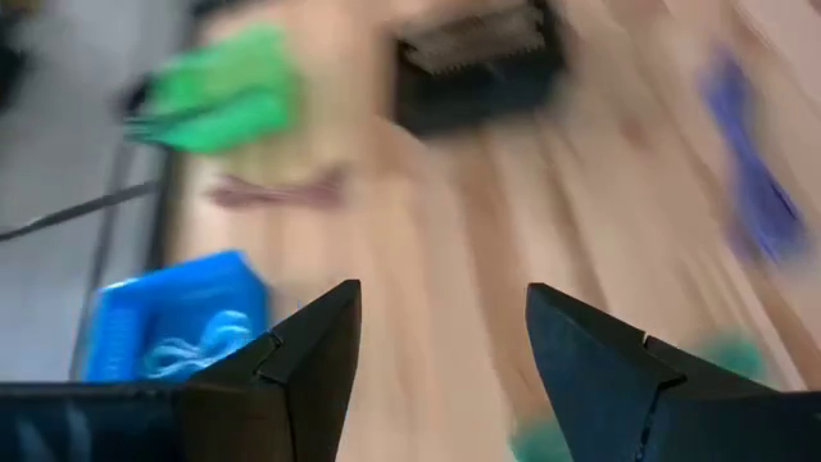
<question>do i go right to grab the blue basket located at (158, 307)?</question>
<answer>No.</answer>
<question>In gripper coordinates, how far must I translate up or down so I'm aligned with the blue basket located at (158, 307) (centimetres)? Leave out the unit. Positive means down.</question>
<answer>14.9</answer>
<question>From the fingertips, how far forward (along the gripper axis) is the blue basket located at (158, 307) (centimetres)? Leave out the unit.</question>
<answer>25.7</answer>
